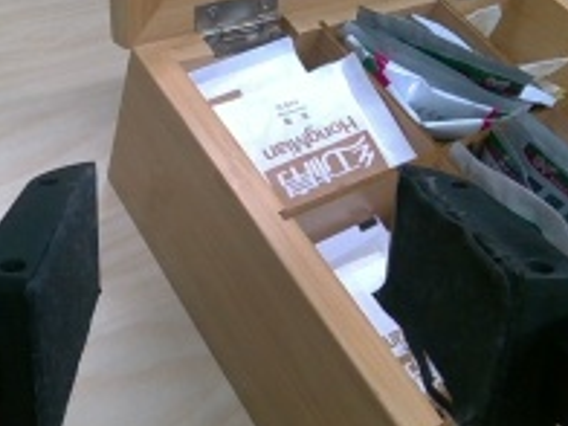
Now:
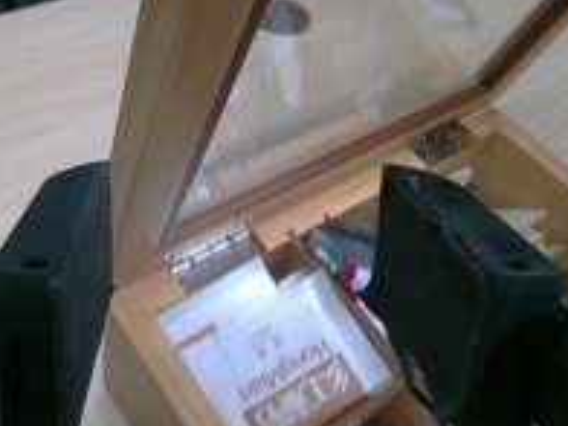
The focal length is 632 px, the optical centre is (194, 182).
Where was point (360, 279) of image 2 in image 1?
[392, 73]
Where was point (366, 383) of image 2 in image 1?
[391, 161]
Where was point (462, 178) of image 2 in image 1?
[491, 15]
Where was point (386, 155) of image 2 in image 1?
out of view
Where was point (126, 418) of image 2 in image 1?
[128, 208]
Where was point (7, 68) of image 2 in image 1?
out of view
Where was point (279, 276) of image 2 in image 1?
[306, 67]
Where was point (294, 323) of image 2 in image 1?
[321, 100]
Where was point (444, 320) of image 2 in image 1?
on the gripper
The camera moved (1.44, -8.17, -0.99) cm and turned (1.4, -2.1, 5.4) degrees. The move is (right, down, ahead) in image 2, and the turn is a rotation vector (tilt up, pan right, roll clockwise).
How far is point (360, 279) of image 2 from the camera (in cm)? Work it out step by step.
In image 1: (392, 73)
Lens distortion: small
Corrected for the turn = (392, 73) rotated by (-1.4, 2.1, -5.4) degrees = (406, 68)
Shift in y = 68 − 279 = -211 px
Pixels from centre = 68 − 182 = -114 px
Depth = (focal length × move down − pixels from centre × move ahead) ÷ shift = (632 × (-8.17) − (-114) × (-0.99)) ÷ (-211) = (-5163.44 − 112.86) ÷ (-211) = -5276.3 ÷ (-211) = 25.0 cm
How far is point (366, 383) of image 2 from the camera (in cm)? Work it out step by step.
In image 1: (391, 161)
Lens distortion: small
Corrected for the turn = (391, 161) rotated by (-1.4, 2.1, -5.4) degrees = (414, 157)
Shift in y = 157 − 383 = -226 px
Pixels from centre = 157 − 182 = -25 px
Depth = (focal length × move down − pixels from centre × move ahead) ÷ shift = (632 × (-8.17) − (-25) × (-0.99)) ÷ (-226) = (-5163.44 − 24.75) ÷ (-226) = -5188.19 ÷ (-226) = 23.0 cm
